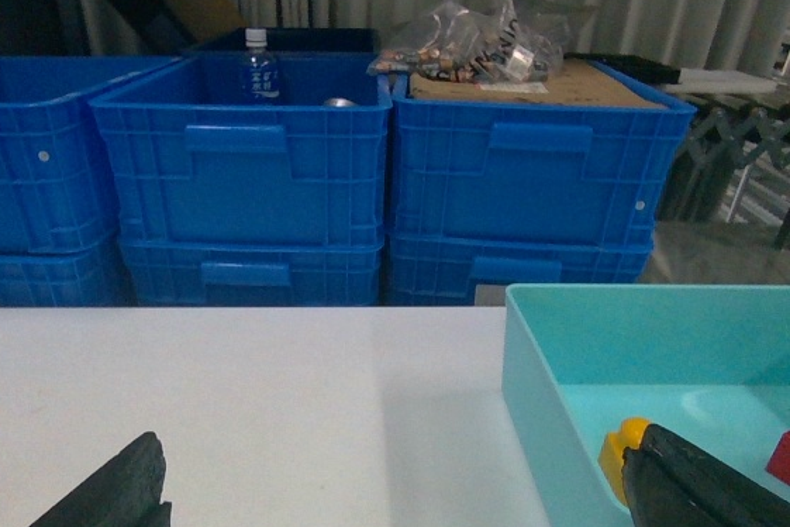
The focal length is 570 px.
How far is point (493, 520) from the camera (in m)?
0.389
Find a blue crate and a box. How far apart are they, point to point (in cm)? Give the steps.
Blue crate: pixel (213, 169), depth ~ 61.2 cm
Box: pixel (490, 171), depth ~ 63.9 cm
Difference in the image plane ~ 30.5 cm
Depth difference = 63.9 - 61.2 = 2.7 cm
Straight-line distance = sqrt(difference in the image plane**2 + depth difference**2) = sqrt(30.5**2 + 2.7**2) = 30.6 cm
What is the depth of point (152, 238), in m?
0.658
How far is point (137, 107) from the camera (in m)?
0.576
